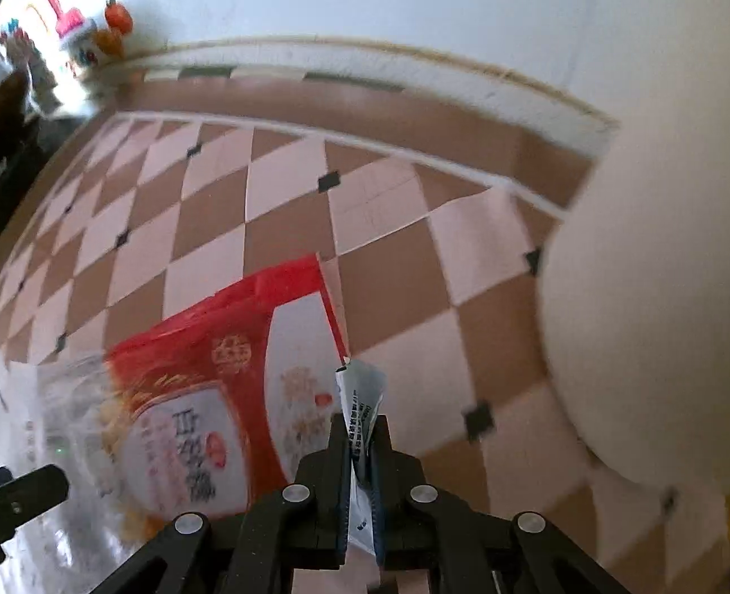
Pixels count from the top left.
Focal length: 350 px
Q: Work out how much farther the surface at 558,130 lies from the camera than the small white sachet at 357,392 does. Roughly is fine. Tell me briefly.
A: Estimated 6 centimetres.
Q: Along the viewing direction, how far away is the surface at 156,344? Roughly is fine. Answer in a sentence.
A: The camera is 16 centimetres from the surface at 156,344.
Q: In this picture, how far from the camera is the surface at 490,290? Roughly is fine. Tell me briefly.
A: 15 centimetres.
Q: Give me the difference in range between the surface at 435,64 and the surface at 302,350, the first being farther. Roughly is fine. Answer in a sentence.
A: Depth difference is 3 centimetres.
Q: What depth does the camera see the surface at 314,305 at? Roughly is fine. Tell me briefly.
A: 16 centimetres, roughly.
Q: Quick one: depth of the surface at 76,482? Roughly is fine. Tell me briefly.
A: Estimated at 12 centimetres.
